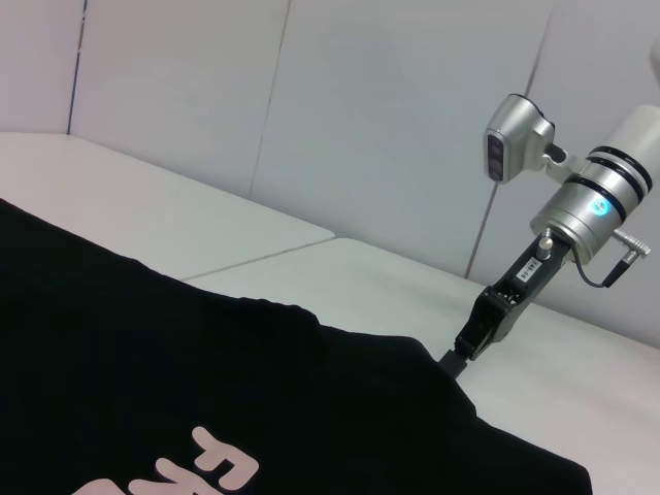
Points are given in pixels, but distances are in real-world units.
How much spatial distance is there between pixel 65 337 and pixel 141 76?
708 millimetres

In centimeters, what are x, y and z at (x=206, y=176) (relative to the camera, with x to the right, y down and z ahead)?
(-19.2, -12.3, 103.7)

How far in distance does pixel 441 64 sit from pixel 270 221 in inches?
12.73

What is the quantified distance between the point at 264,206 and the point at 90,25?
0.441 m

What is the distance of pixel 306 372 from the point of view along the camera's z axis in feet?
1.572

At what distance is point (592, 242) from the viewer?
534 millimetres

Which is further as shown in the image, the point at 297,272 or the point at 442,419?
the point at 297,272

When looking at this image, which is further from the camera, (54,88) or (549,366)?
(54,88)

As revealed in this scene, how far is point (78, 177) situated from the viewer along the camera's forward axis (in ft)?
2.879

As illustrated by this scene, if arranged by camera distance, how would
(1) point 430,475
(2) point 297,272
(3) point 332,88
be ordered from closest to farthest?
(1) point 430,475
(2) point 297,272
(3) point 332,88

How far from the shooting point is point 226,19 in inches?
38.52

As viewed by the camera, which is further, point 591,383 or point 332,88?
point 332,88

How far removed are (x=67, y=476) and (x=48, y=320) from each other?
0.583 feet

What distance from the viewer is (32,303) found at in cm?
48.9

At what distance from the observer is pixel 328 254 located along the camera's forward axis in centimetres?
83.6

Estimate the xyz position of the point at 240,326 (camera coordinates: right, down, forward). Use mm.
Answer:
(-70, 64, 532)

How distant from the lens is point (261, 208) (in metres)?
0.969

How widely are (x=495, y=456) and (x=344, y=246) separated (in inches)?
19.24

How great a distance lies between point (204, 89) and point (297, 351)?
0.634 metres

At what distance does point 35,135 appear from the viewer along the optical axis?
1.052m

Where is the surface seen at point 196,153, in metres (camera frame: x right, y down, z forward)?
(-0.209, -0.162, 1.038)

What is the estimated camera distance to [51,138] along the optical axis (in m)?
1.055

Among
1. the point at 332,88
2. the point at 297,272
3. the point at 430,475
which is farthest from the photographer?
the point at 332,88
